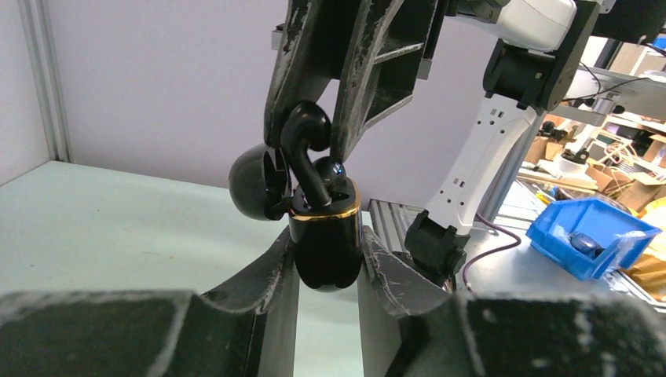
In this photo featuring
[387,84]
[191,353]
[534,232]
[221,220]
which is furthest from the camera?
[534,232]

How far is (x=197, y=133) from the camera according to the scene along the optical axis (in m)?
0.757

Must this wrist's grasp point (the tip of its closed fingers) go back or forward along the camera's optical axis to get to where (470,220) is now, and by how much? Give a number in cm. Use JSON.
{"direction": "forward", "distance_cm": 32.8}

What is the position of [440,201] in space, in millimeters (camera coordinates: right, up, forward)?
(152, -18, 487)

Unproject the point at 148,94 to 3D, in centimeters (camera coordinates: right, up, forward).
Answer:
(-39.9, 20.1, 71.7)

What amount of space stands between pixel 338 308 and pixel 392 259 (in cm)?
44.0

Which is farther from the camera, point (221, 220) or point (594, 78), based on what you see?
point (594, 78)

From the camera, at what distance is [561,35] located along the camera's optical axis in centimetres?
37.7

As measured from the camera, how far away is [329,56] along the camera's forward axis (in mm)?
122

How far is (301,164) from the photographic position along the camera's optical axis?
0.323 ft

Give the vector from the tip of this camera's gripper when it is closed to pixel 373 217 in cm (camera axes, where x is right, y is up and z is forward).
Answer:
(8.9, -4.8, 63.2)

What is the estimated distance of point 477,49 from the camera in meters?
0.693

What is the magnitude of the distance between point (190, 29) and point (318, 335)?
2.024 ft

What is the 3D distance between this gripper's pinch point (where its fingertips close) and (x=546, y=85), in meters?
0.390

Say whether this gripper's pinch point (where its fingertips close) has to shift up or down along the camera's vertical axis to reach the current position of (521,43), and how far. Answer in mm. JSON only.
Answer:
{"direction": "up", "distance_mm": 182}

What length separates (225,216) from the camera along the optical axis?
66.4 centimetres

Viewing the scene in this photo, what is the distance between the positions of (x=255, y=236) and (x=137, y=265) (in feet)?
0.642

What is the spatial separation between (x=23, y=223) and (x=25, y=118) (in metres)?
0.254

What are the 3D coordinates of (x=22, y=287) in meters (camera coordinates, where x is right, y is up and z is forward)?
(-0.406, -0.129, 0.435)

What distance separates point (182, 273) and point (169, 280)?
2.2cm

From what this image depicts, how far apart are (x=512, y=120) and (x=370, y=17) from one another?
397 mm

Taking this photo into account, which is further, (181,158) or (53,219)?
(181,158)

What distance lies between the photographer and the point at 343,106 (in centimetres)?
9.5

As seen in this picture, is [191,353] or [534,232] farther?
[534,232]

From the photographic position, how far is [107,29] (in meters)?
0.662

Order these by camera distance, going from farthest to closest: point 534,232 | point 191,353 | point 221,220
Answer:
1. point 534,232
2. point 221,220
3. point 191,353

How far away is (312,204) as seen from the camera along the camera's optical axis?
0.338 ft
